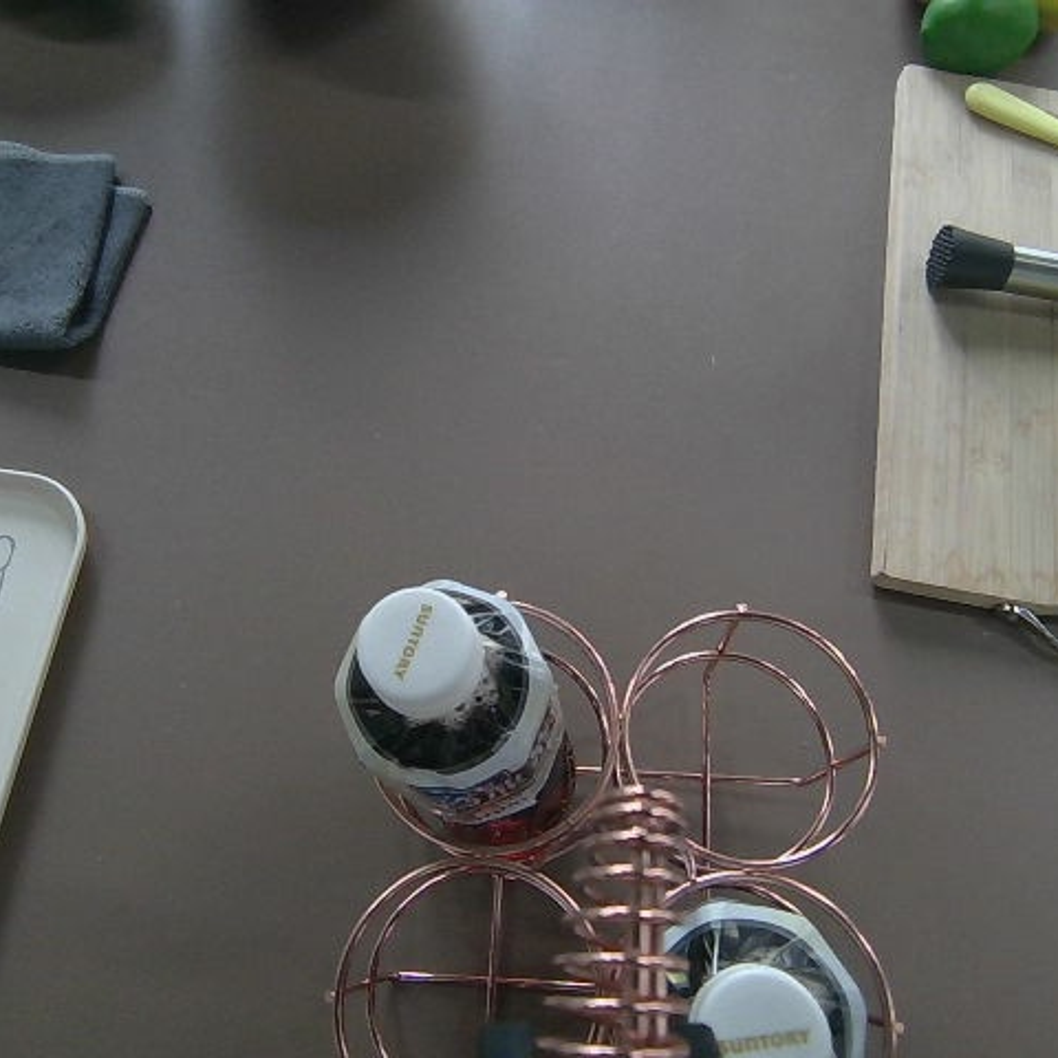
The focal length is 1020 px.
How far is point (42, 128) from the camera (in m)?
0.57
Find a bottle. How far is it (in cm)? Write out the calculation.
Position in the image: (444, 688)
Endpoints: (356, 750), (554, 684)
Size in pixels = √((554 - 356)² + (750 - 684)²) = 209 px
True size ≈ 6.0 cm
Distance = focal length × true size / size in pixels = 1020 × 6.0 / 209 = 29.3 cm
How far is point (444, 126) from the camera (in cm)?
59.0
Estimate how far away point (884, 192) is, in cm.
59.0
